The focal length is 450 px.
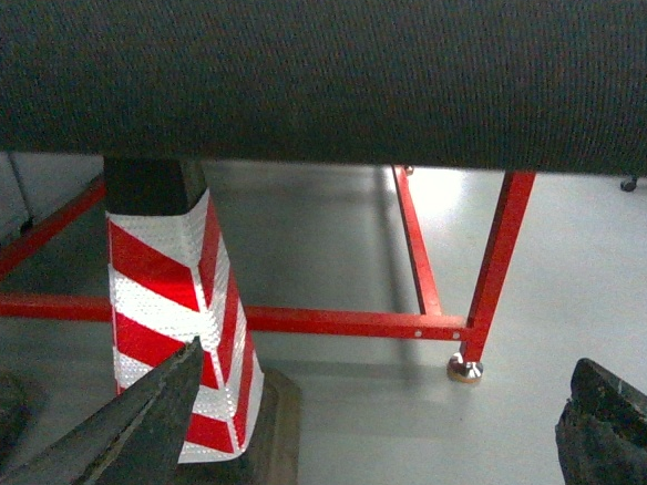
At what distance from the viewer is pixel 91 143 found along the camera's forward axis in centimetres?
15.1

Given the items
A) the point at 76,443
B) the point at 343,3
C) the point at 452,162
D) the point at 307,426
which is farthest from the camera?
the point at 307,426

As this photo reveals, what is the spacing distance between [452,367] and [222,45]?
94.9 cm

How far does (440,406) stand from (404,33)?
0.90 metres

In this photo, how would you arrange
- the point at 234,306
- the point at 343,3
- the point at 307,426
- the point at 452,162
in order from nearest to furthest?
the point at 343,3 → the point at 452,162 → the point at 234,306 → the point at 307,426

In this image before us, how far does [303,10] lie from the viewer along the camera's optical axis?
0.12m

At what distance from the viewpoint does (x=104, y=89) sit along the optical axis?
0.14m

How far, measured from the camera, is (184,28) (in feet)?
0.41

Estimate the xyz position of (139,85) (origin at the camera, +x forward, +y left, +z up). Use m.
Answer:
(0.134, 0.055, 0.047)

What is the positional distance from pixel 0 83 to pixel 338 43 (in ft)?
0.33

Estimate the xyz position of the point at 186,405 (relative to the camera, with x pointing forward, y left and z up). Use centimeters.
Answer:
(9.6, 3.0, -3.6)

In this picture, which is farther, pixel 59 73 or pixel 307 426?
pixel 307 426

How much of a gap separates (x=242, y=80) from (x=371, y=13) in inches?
1.58

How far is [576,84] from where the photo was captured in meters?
0.12

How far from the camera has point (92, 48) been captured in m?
0.13

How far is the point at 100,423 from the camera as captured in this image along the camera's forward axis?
7.4 cm

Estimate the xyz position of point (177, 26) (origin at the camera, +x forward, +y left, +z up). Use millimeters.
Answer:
(124, 40, 59)

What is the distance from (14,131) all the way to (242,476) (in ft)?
2.29

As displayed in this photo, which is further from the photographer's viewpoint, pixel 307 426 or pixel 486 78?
pixel 307 426

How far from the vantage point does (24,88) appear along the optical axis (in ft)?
0.44

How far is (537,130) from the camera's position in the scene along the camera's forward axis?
0.429ft

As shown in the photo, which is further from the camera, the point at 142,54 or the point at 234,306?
the point at 234,306

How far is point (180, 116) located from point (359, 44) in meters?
0.06
